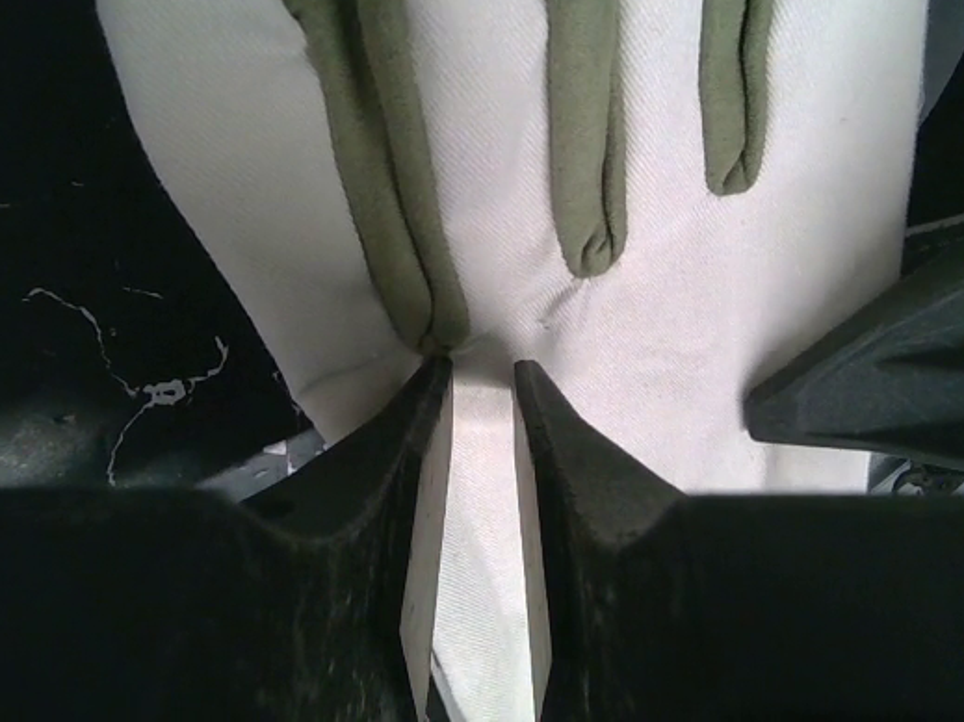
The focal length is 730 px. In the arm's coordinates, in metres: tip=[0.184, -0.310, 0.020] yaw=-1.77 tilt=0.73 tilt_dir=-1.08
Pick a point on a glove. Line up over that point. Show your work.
Glove: pixel (569, 108)
Going straight down, the gripper lands at: (479, 374)
Error right in the picture ≈ 0.006 m
Error up in the picture ≈ 0.056 m
Picture right, in the arm's axes = (cos(yaw), sin(yaw)) = (cos(-1.77), sin(-1.77)) = (-0.198, -0.980)
Picture up, in the arm's axes = (-sin(yaw), cos(yaw)) = (0.980, -0.198)
Move = error right × picture right + error up × picture up = 0.006 × (-0.198, -0.980) + 0.056 × (0.980, -0.198) = (0.054, -0.017) m
Target = tip + move = (0.184, -0.310) + (0.054, -0.017) = (0.238, -0.327) m
Length of the move = √(0.054² + (-0.017)²) = 0.057 m
Already lined up (within 0.02 m)? 0.057 ≥ 0.02, so no
